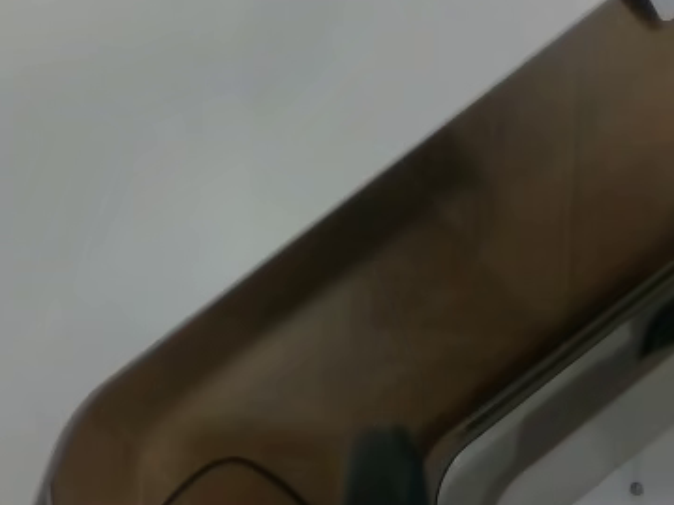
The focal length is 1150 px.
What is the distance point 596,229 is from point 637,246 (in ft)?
0.125

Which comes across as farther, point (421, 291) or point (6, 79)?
point (421, 291)

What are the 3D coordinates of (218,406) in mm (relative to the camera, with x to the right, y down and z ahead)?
(-99, 129, 957)

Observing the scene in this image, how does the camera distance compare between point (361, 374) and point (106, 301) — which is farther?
point (361, 374)

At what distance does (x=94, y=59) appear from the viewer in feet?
1.118

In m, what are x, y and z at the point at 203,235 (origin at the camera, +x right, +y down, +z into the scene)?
(-0.039, -0.005, 0.336)

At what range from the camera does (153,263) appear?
13.10 inches

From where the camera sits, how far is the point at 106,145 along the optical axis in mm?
337

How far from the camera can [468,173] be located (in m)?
1.022

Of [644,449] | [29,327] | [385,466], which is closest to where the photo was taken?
[385,466]

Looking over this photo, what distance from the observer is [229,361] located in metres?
0.966

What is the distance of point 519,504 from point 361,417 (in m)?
0.377

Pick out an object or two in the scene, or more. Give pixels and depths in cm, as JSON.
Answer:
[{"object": "brown wooden floor", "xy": [536, 211], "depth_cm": 102.2}]

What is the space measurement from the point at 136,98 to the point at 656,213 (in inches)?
30.37

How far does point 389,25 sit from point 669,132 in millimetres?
753

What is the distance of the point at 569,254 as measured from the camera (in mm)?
1017

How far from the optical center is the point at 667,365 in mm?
623

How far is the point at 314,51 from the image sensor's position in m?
0.350
